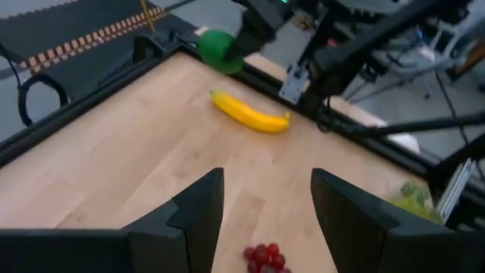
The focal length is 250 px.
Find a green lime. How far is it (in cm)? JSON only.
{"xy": [214, 42], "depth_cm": 40.3}
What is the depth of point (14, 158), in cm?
33.3
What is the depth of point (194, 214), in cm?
6.6
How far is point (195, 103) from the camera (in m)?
0.529
